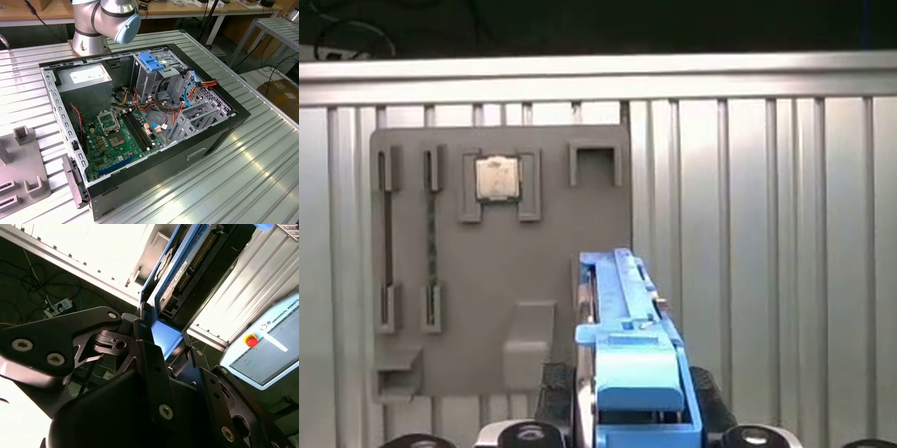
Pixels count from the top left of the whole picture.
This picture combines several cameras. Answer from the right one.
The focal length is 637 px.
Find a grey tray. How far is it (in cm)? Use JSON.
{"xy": [540, 261], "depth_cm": 51.1}
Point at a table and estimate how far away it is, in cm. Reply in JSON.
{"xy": [860, 245], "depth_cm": 52.2}
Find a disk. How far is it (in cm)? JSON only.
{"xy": [623, 309], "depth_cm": 17.4}
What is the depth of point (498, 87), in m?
0.519
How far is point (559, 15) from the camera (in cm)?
134.7
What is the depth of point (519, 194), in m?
0.500
